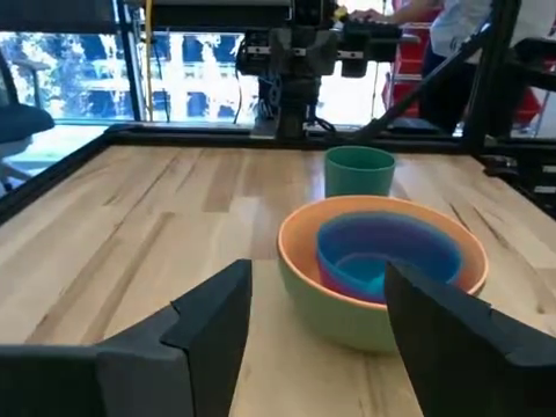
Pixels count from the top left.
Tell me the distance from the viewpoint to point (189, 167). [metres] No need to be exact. 0.68 m
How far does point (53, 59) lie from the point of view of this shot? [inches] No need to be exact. 137 in
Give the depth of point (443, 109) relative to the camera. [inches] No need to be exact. 35 in
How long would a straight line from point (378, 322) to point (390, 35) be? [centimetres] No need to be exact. 45 cm
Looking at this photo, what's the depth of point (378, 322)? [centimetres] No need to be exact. 26 cm
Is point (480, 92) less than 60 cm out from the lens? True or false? False
